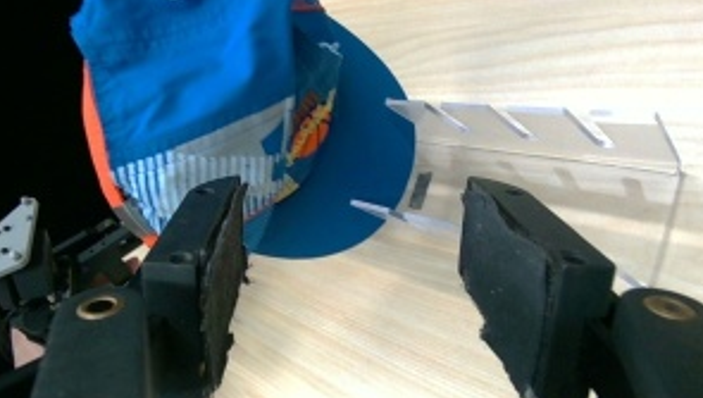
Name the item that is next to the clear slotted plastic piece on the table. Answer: A blue cap
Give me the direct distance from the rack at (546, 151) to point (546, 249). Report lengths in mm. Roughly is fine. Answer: about 248 mm
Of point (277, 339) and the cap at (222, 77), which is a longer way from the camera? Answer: point (277, 339)
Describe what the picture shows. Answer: A blue cap with orange trim lies on a light wooden surface beside a clear plastic rack with slanted slots, with two black gripper fingers in the foreground.
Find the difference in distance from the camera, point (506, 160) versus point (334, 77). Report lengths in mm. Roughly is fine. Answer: about 82 mm
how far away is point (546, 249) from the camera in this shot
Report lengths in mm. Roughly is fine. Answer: about 77 mm
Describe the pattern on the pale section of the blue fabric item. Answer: Blue and white stripes
